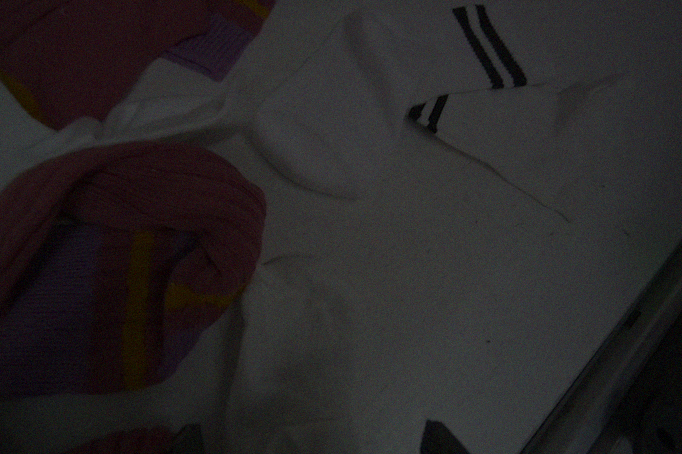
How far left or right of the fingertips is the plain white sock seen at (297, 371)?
0.008 m to the left
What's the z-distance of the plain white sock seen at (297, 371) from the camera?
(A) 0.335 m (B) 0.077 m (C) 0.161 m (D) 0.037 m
C
